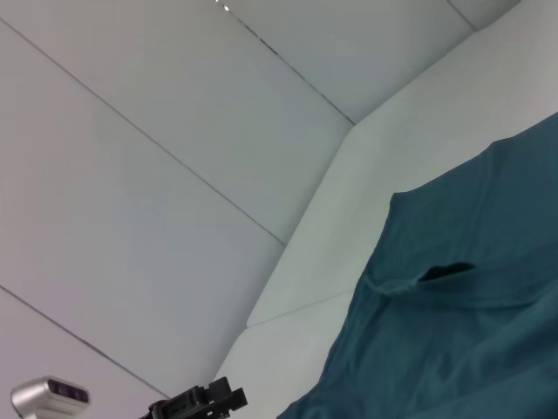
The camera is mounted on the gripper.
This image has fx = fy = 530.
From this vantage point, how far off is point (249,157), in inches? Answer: 45.0 inches
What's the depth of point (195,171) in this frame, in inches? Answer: 42.3 inches
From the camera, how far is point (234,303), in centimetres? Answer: 103.8 centimetres
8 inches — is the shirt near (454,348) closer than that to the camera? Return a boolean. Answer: false
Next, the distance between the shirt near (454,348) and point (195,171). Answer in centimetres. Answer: 72.3 centimetres
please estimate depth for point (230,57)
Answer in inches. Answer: 46.7 inches
